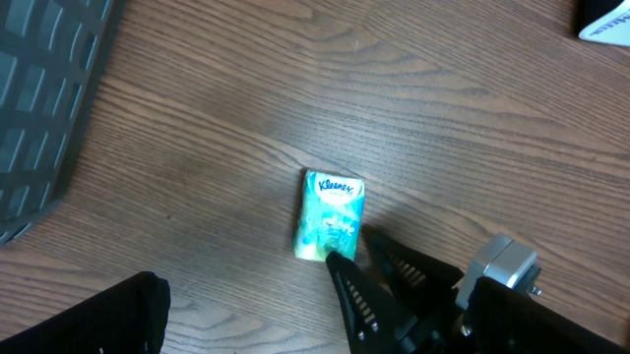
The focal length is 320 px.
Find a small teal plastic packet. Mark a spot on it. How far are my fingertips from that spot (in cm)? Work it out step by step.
Where the fingertips would meet: at (313, 291), depth ≈ 9.5 cm
Small teal plastic packet: at (329, 226), depth ≈ 26.9 cm
Forward = object depth - fingertip depth = 26.9 - 9.5 = 17.4 cm
Right of the fingertips ≈ 1.1 cm
Down from the fingertips ≈ 0.7 cm
Total distance = √(forward² + right² + down²) = √(17.4² + 1.1² + 0.7²) = 17.4 cm
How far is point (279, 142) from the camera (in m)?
0.29
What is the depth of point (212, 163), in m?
0.28
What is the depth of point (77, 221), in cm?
26.9
